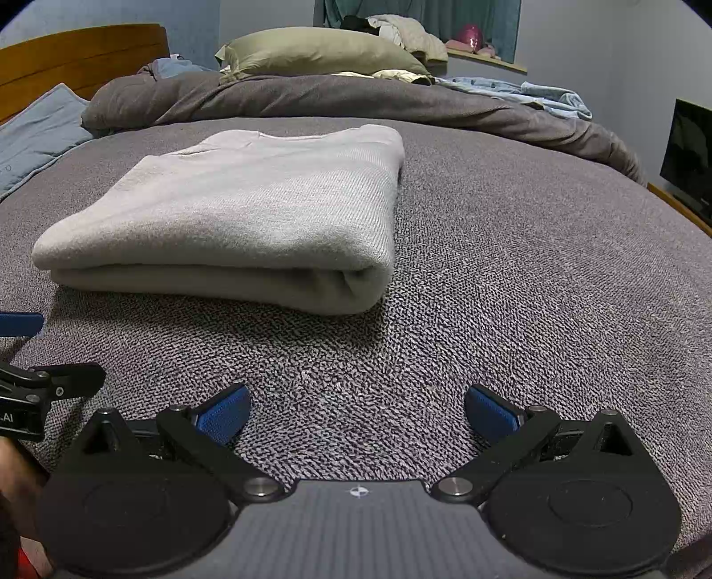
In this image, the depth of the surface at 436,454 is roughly 4.9 in.
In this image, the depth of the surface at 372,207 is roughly 6.9 in.
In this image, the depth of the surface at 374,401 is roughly 5.6 in.
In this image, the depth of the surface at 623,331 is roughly 6.7 in.
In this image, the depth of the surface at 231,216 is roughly 6.1 in.
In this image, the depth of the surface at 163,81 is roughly 30.6 in.
